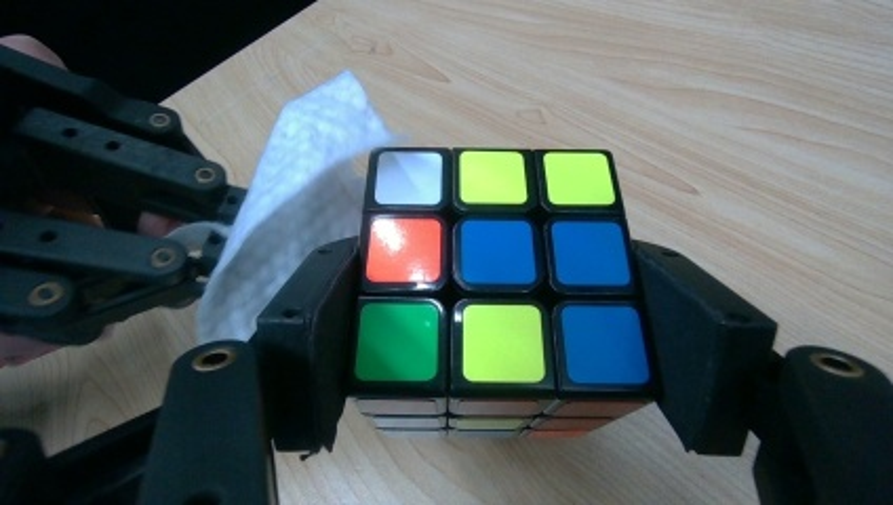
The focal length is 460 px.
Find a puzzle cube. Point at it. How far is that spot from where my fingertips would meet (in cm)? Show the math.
Where the fingertips would meet: pixel (482, 278), depth ≈ 11.2 cm
Puzzle cube: pixel (495, 270), depth ≈ 8.0 cm
Forward = object depth − fingertip depth = 8.0 − 11.2 = -3.2 cm
Right of the fingertips ≈ 0.0 cm
Down from the fingertips ≈ -0.3 cm
Distance = √(forward² + right² + down²) = √((-3.2)² + 0.0² + (-0.3)²) = 3.2 cm
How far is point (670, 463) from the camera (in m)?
0.15
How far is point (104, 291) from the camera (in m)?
0.11
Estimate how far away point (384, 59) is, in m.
0.35
